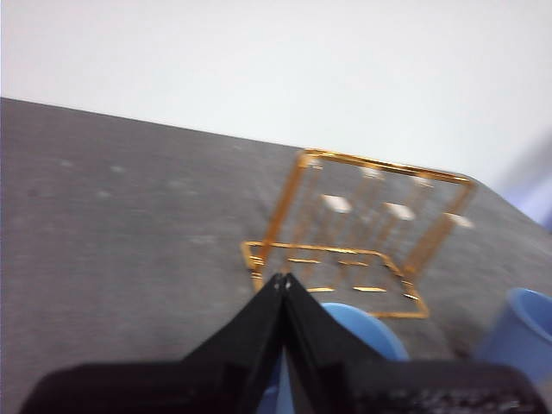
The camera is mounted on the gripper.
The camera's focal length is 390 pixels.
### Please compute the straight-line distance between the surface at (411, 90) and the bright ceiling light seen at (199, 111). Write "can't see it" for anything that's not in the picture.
can't see it

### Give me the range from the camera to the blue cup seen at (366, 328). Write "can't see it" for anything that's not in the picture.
About 300 millimeters

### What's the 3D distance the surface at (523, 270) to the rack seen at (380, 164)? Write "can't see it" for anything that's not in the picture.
About 475 millimeters

